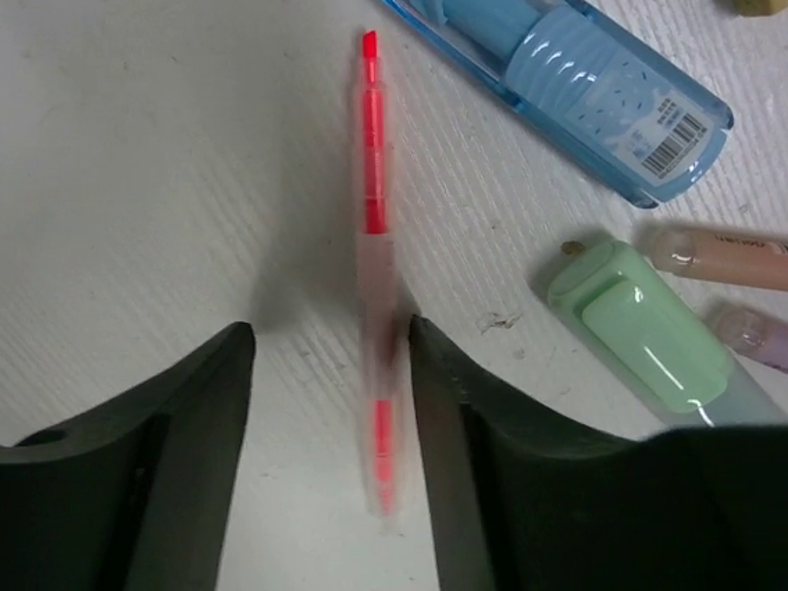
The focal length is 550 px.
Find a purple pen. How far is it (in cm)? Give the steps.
Location: (753, 335)
Endpoints: (744, 356), (762, 311)
Size in the image = √((762 - 744)² + (356 - 311)²) = 48 px
Physical size ≈ 1.2 cm
Distance = focal length · physical size / size in the image = 550 · 1.2 / 48 = 13.8 cm
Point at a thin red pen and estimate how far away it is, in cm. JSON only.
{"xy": [375, 245], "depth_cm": 14.1}
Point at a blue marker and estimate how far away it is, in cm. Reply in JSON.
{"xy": [542, 78], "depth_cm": 11.1}
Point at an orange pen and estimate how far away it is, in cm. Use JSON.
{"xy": [723, 255], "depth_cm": 12.5}
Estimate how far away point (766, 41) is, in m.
0.115
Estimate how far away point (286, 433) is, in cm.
16.8
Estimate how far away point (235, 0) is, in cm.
12.2
